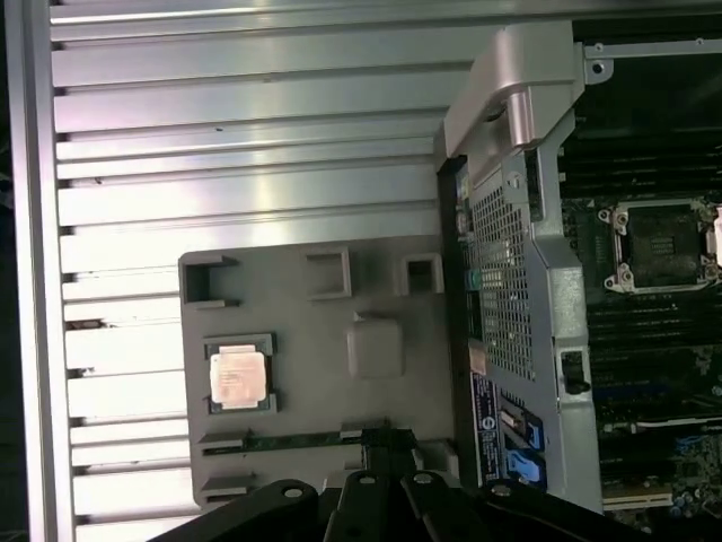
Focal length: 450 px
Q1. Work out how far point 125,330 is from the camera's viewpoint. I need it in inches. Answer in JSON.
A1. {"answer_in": 14.5}

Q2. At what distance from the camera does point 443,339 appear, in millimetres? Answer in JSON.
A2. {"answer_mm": 367}

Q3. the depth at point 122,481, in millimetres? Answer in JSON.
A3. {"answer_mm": 364}

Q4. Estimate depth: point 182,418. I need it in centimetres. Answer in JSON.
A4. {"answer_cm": 36.7}

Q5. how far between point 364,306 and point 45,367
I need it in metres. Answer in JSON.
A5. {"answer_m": 0.269}

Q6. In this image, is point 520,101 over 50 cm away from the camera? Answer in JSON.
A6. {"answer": false}

